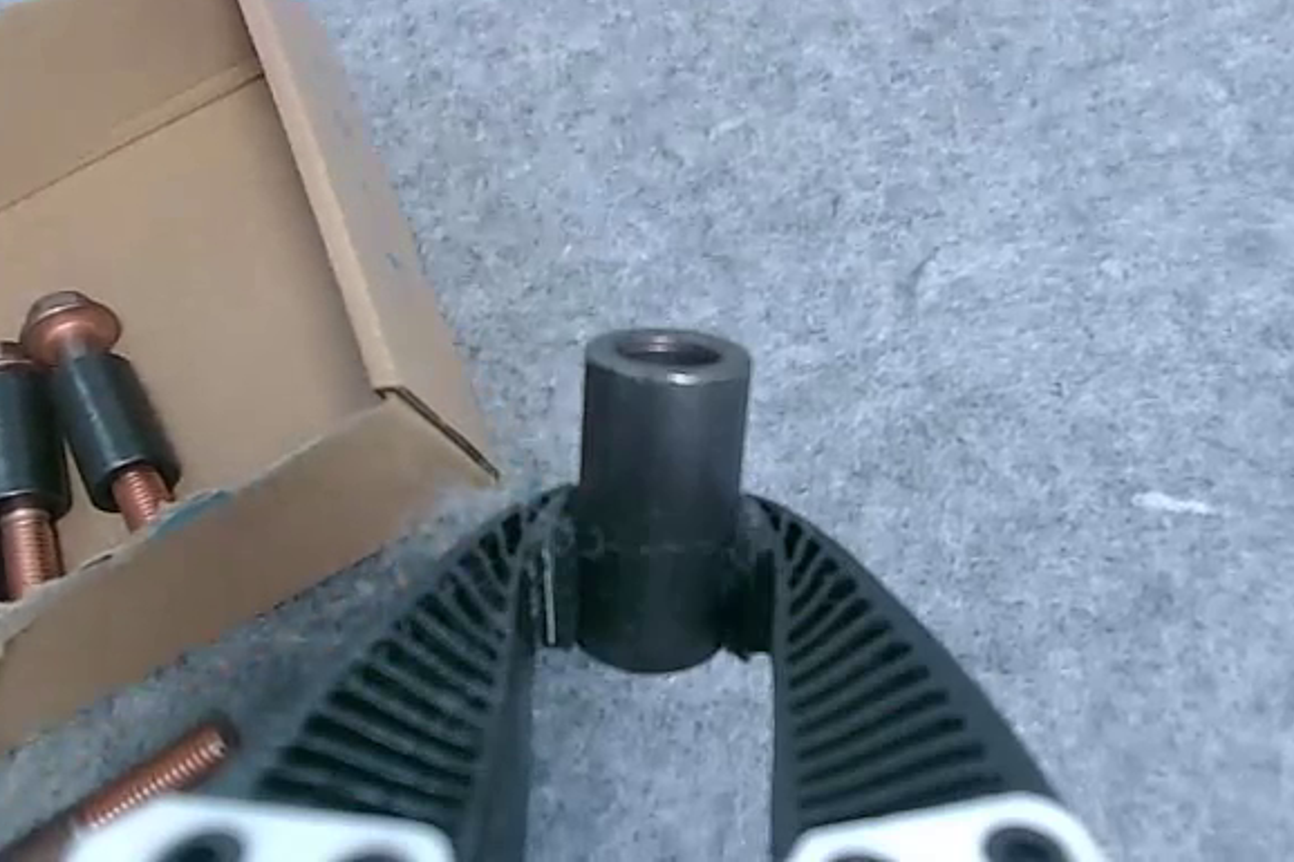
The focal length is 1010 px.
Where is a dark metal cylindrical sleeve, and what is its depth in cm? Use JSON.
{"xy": [668, 392], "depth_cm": 11.2}
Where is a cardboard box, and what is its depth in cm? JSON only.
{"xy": [175, 166], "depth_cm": 27.8}
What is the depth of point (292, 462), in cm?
17.2
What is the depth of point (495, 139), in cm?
26.2
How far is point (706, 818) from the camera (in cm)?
17.9
